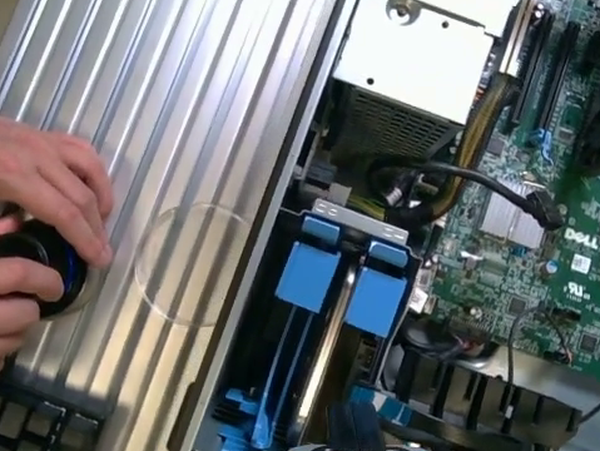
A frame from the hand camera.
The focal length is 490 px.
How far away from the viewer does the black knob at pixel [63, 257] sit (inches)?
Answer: 13.3 inches
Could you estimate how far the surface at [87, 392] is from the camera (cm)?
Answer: 36.9 centimetres
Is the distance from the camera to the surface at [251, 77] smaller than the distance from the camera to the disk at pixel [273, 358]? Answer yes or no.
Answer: no
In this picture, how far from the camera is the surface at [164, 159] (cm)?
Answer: 38.8 centimetres
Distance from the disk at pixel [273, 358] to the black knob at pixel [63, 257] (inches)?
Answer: 7.2 inches
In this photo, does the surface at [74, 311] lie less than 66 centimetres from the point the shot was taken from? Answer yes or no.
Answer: yes
